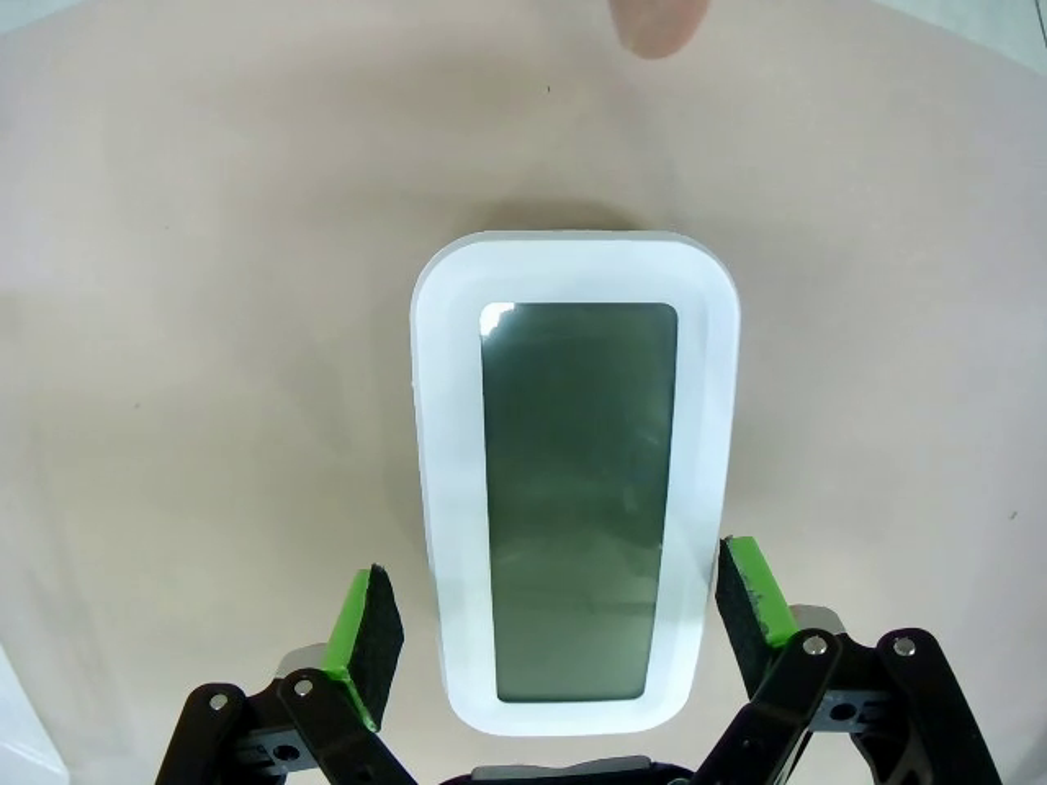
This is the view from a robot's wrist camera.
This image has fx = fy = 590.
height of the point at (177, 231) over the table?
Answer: 0 mm
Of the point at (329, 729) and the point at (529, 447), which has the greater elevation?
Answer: the point at (329, 729)
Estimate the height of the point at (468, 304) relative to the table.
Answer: 45 mm
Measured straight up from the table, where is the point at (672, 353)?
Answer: 45 mm
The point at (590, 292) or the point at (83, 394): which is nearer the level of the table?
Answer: the point at (83, 394)
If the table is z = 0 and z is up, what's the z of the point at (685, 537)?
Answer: 45 mm
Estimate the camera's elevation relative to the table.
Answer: 162 mm
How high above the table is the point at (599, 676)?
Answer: 46 mm
